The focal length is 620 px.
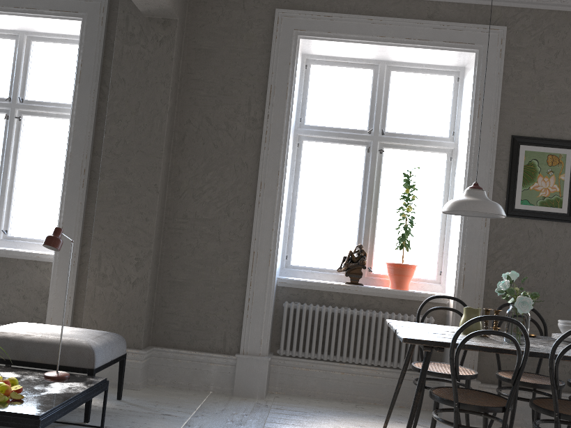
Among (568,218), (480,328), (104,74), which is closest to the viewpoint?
(480,328)

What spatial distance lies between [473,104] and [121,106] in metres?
2.65

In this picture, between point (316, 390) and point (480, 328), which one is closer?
point (480, 328)

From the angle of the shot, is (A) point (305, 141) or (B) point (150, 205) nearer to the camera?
(B) point (150, 205)

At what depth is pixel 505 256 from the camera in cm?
459

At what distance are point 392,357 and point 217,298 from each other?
144 cm

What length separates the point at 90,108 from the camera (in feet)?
15.9

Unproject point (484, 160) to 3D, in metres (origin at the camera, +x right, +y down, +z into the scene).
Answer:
(1.50, -0.40, 4.61)

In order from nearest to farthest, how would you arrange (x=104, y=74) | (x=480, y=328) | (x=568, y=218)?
1. (x=480, y=328)
2. (x=568, y=218)
3. (x=104, y=74)

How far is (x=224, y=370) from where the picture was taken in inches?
184

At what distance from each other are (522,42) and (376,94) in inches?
46.1

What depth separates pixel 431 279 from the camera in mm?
5005

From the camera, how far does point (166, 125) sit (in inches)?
182

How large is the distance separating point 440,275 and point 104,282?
2.63m

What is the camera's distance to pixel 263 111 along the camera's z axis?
15.7 feet

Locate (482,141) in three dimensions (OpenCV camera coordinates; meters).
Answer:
(1.48, -0.54, 4.63)

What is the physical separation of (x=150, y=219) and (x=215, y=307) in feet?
2.74

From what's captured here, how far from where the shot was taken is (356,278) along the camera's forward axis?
16.0 feet

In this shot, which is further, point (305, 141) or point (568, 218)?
point (305, 141)

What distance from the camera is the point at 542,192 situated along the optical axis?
15.1ft

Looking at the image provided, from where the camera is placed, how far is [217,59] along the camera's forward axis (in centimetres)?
484

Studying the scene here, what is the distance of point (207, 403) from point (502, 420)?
201 centimetres

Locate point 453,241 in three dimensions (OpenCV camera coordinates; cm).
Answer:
(132, 22, 481)
